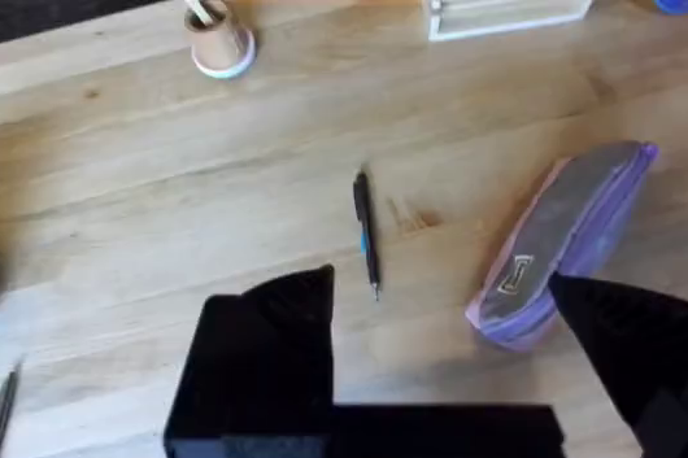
Q1. Looking at this picture, how long is the slim lavender fabric pencil pouch seen at x=564, y=239? No need to be exact. Write numbers in words.
A1. eight inches

Q2. What is the Euclidean distance between the dark pen seen at x=361, y=182 and the slim lavender fabric pencil pouch seen at x=564, y=239? No need to be exact. Write numbers in words.
A2. eight inches

Q3. Pick the nearer of the dark pen seen at x=361, y=182 and the slim lavender fabric pencil pouch seen at x=564, y=239.
A3. the slim lavender fabric pencil pouch

